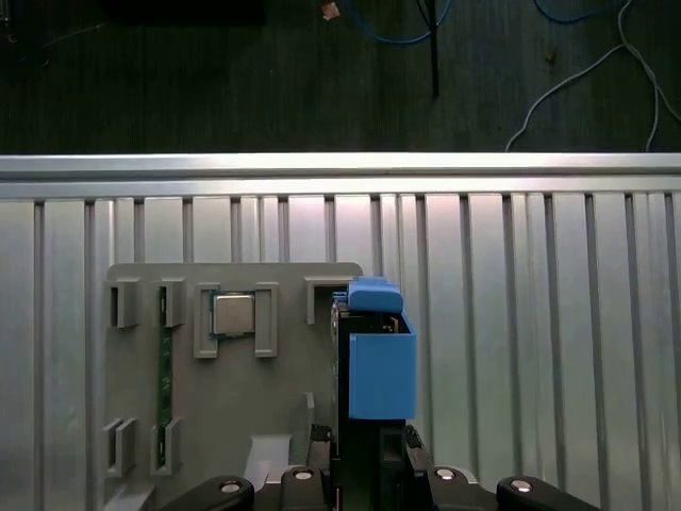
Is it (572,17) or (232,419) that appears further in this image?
(572,17)

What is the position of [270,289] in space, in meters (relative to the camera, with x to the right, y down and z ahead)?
(-0.056, 0.023, 0.335)

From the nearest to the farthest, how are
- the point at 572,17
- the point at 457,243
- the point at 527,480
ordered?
the point at 527,480 < the point at 457,243 < the point at 572,17

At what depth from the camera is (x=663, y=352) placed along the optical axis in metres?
0.379

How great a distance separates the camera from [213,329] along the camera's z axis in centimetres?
32.7

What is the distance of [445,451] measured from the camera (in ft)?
1.174

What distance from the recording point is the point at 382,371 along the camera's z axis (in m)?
0.119

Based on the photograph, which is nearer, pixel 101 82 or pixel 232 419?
pixel 232 419

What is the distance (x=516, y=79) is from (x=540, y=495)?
53.49 inches

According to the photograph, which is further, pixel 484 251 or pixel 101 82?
pixel 101 82

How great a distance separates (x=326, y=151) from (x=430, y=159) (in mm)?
825

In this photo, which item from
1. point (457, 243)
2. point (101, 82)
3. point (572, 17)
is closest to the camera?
point (457, 243)

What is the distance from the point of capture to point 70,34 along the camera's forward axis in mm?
1113

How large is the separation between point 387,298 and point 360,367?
0.079 feet

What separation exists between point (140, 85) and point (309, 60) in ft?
1.508

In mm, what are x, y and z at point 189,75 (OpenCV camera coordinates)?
(-410, -502, 1133)

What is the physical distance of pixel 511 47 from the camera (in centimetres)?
123.2

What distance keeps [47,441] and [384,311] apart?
341 mm

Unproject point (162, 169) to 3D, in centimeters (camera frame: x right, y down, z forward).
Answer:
(-14.8, -7.5, 34.6)

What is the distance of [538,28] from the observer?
1244mm

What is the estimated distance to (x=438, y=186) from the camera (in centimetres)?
36.9

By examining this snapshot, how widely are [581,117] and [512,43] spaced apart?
0.993 feet

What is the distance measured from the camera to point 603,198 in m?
0.382
